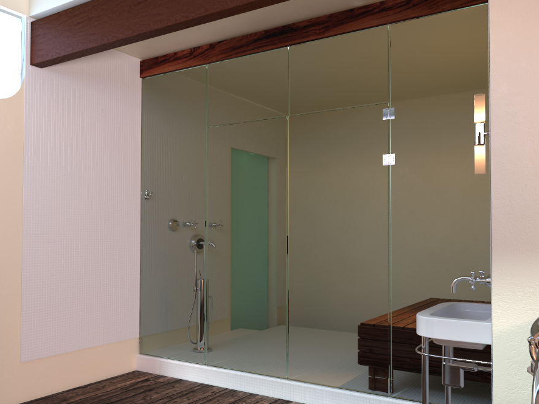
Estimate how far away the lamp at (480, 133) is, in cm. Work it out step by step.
Endpoints: (479, 93), (480, 174)
Real size: about 33.1 cm
Size in the image = sqrt((480 - 479)^2 + (174 - 93)^2) = 81 px
Focal length: about 540 px
Distance = focal length * real size / size in the image = 540 * 33.1 / 81 = 220.7 cm
